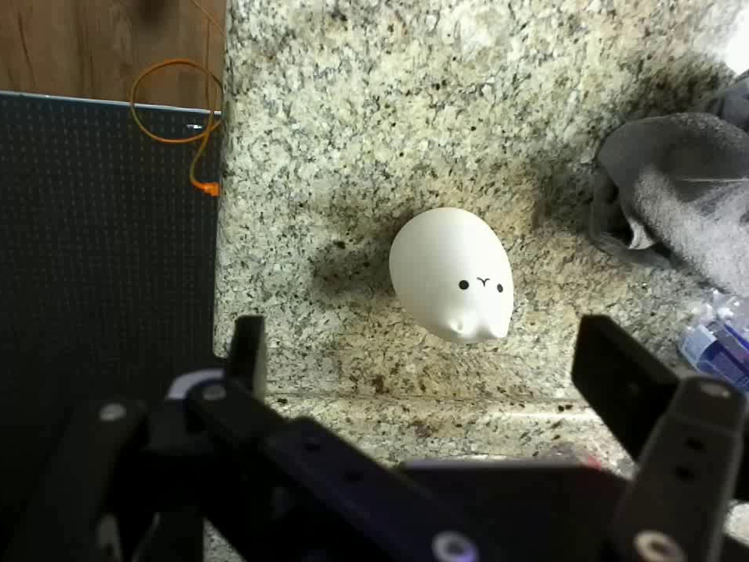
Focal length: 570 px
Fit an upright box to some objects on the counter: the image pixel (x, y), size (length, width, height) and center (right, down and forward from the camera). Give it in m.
white animal figurine: [450, 271]; [0.107, 0.069, 0.147]; [0.072, -0.017, 0.585] m

